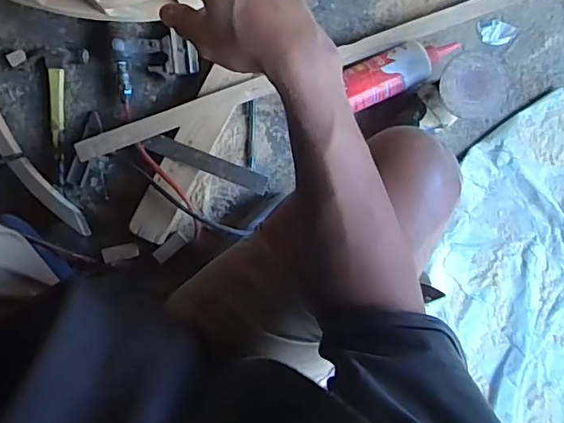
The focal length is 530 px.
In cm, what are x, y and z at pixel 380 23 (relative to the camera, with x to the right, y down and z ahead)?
(15.6, -29.9, 83.7)

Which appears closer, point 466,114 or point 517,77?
point 466,114

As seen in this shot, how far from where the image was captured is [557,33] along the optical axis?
2.841 feet

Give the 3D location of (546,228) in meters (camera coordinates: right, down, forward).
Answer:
(0.442, 0.029, 0.892)

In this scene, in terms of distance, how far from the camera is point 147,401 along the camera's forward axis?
13.67 inches

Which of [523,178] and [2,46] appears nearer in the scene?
[2,46]

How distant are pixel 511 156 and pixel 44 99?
0.746 metres

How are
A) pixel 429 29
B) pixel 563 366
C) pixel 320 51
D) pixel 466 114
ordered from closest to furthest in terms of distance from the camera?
pixel 320 51
pixel 466 114
pixel 429 29
pixel 563 366

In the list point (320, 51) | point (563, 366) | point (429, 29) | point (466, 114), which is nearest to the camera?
point (320, 51)

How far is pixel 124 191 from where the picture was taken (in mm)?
810

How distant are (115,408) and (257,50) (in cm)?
25.3

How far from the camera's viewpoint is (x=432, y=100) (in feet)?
2.563

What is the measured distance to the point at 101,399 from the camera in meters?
0.336

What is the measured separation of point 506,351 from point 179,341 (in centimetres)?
67.1

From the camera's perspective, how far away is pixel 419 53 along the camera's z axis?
2.604 ft

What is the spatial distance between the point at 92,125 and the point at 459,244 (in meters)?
0.619

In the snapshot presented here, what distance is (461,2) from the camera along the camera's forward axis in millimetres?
851

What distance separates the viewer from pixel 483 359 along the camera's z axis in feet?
2.978

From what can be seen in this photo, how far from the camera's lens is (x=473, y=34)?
853 mm

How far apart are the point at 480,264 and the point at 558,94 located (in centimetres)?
30.5

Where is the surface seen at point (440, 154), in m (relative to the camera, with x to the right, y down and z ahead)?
(0.141, -0.051, 0.470)

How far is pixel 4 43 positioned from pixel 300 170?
620 mm
